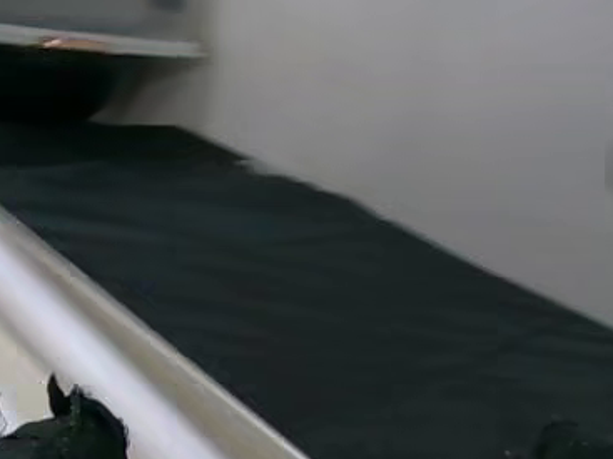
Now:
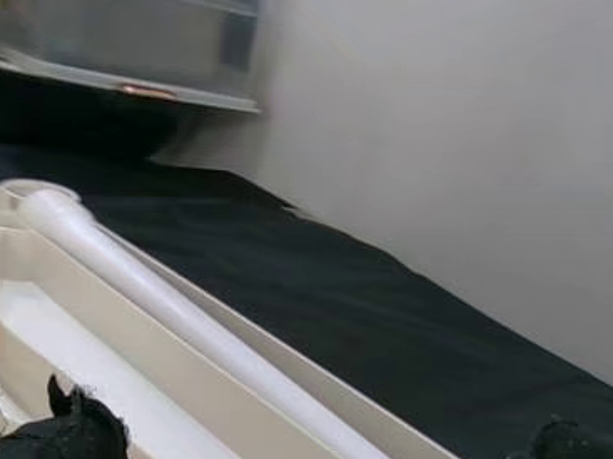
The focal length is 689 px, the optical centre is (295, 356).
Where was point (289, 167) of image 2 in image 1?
[241, 116]
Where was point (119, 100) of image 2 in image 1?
[42, 57]
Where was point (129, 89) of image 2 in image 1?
[51, 43]
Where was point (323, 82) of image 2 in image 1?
[268, 17]
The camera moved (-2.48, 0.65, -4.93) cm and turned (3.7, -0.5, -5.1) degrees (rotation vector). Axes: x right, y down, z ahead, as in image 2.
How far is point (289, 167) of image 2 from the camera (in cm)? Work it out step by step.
Same point in image 1: (241, 116)
Lens distortion: small
Corrected for the turn = (241, 116) rotated by (-3.7, 0.5, 5.1) degrees = (267, 161)
Disparity in x = 267 − 289 = -22 px
Pixels from centre = 267 − 295 = -28 px
Depth = (focal length × move right − pixels from centre × move ahead) / disparity = (689 × (-2.48) − (-28) × (-4.93)) / (-22) = (-1708.72 − 138.04) / (-22) = -1846.76 / (-22) = 83.9 cm
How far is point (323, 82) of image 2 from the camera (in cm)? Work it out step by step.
Same point in image 1: (268, 17)
Lens distortion: small
Corrected for the turn = (268, 17) rotated by (-3.7, 0.5, 5.1) degrees = (302, 70)
Disparity in x = 302 − 323 = -21 px
Pixels from centre = 302 − 295 = 7 px
Depth = (focal length × move right − pixels from centre × move ahead) / disparity = (689 × (-2.48) − 7 × (-4.93)) / (-21) = (-1708.72 − (-34.51)) / (-21) = -1674.21 / (-21) = 79.7 cm
